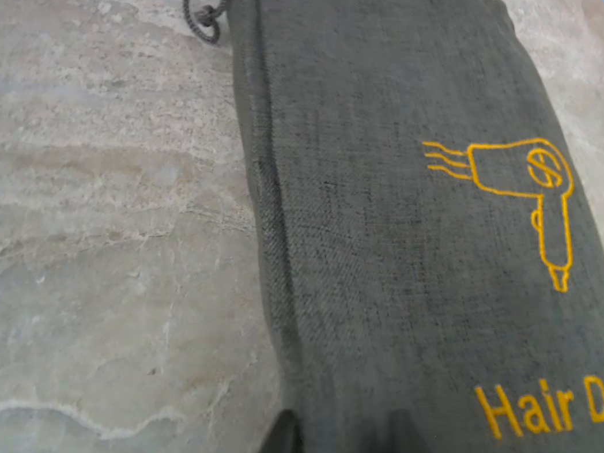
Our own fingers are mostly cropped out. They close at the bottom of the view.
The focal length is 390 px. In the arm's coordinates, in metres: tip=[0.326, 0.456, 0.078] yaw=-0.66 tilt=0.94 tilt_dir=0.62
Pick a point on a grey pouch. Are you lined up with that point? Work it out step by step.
Grey pouch: at (417, 222)
Where the gripper would land, going straight down: (346, 430)
Gap right in the image ~ 0.033 m
Gap up in the image ~ 0.064 m
Image right, in the arm's axes = (cos(yaw), sin(yaw)) = (cos(-0.66), sin(-0.66)) = (0.790, -0.613)
Image up, in the arm's axes = (-sin(yaw), cos(yaw)) = (0.613, 0.790)
Move = gap right * image right + gap up * image up = 0.033 * (0.790, -0.613) + 0.064 * (0.613, 0.790) = (0.065, 0.030) m
Goal = tip + move = (0.326, 0.456) + (0.065, 0.030) = (0.391, 0.486) m
Length of the move = sqrt(0.065**2 + 0.030**2) = 0.072 m
Lined up (within 0.02 m)? 0.072 >= 0.02, so no
